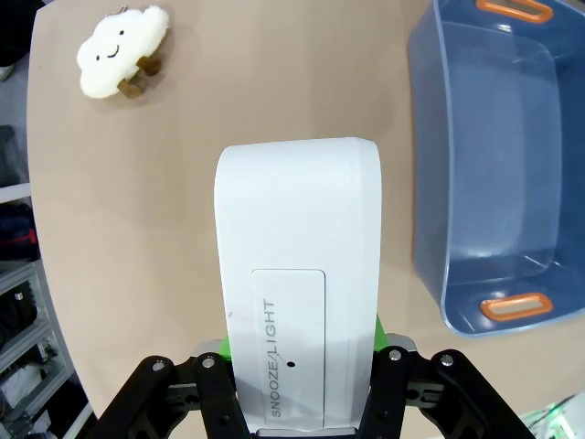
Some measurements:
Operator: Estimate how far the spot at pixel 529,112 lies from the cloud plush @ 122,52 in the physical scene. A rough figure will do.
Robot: 40 cm
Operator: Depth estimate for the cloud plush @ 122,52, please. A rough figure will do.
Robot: 24 cm
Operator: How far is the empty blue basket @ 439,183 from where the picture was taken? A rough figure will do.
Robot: 22 cm
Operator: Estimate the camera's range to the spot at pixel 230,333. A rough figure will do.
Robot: 10 cm
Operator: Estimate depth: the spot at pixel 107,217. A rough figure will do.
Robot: 31 cm
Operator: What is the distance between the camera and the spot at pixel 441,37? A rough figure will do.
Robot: 18 cm
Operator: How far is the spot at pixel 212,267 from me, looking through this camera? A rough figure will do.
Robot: 32 cm
